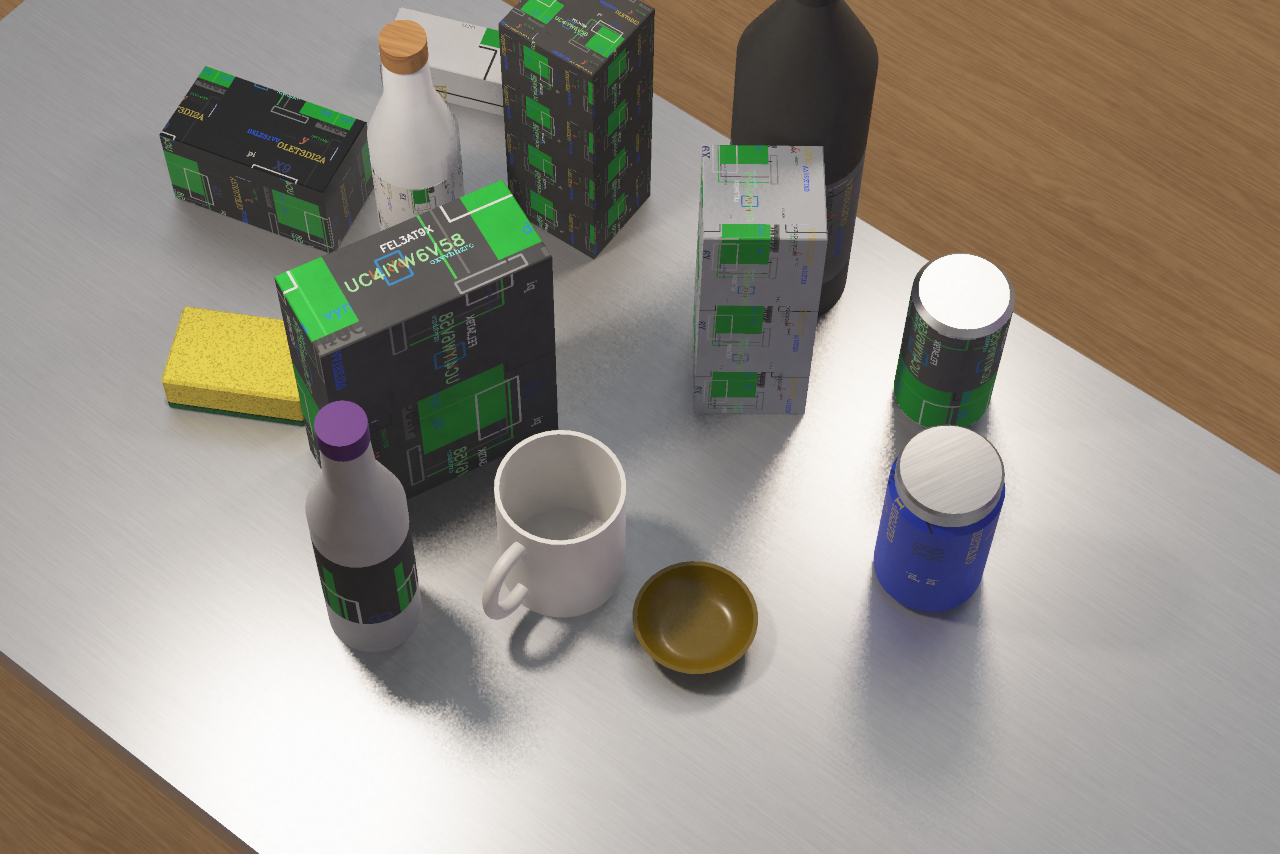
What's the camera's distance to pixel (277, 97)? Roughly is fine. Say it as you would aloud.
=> five feet
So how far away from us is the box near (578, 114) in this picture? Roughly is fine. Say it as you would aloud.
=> five feet
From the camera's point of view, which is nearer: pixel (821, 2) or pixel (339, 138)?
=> pixel (821, 2)
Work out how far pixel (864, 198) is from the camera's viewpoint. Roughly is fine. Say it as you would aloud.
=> nine feet
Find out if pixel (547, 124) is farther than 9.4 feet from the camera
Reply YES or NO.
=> NO
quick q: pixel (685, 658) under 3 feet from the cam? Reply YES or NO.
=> NO
